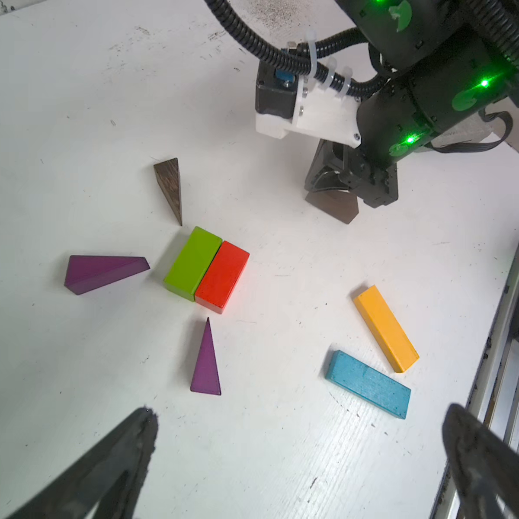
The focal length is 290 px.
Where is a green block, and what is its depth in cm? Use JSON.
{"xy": [182, 280], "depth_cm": 27.0}
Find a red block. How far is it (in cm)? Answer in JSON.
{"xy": [225, 269], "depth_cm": 28.4}
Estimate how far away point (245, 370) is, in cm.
28.4
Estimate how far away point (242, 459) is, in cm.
25.8
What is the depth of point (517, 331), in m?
0.386
